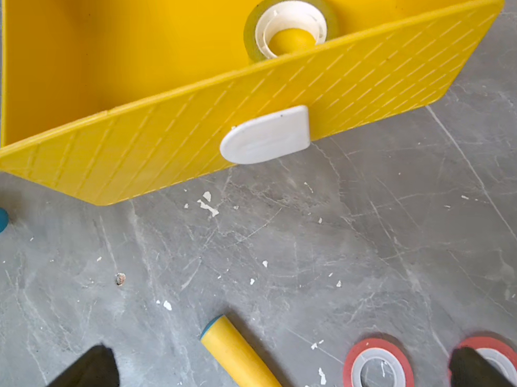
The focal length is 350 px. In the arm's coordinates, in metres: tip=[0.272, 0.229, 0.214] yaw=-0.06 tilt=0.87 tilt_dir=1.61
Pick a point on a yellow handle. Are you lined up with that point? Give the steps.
Yellow handle: at (224, 340)
Where the gripper would land, going straight down: (303, 339)
Gap right in the image ≈ -0.059 m
Gap up in the image ≈ -0.001 m
Image right, in the arm's axes = (cos(yaw), sin(yaw)) = (cos(-0.06), sin(-0.06)) = (0.998, -0.060)
Image up, in the arm's axes = (-sin(yaw), cos(yaw)) = (0.060, 0.998)
Move = gap right · image right + gap up · image up = -0.059 · (0.998, -0.060) + (-0.001) · (0.060, 0.998) = (-0.059, 0.003) m
Goal = tip + move = (0.272, 0.229) + (-0.059, 0.003) = (0.213, 0.232) m
Length of the move = √((-0.059)² + 0.003²) = 0.059 m
Lined up (within 0.02 m)? 0.059 ≥ 0.02, so no
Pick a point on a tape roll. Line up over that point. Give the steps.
Tape roll: at (290, 10)
Where the gripper would land, going straight down: (303, 339)
Gap right in the image ≈ 0.002 m
Gap up in the image ≈ 0.150 m
Image right, in the arm's axes = (cos(yaw), sin(yaw)) = (cos(-0.06), sin(-0.06)) = (0.998, -0.060)
Image up, in the arm's axes = (-sin(yaw), cos(yaw)) = (0.060, 0.998)
Move = gap right · image right + gap up · image up = 0.002 · (0.998, -0.060) + 0.150 · (0.060, 0.998) = (0.011, 0.150) m
Goal = tip + move = (0.272, 0.229) + (0.011, 0.150) = (0.283, 0.379) m
Length of the move = √(0.011² + 0.150²) = 0.150 m
Lined up already (within 0.02 m)? 0.150 ≥ 0.02, so no
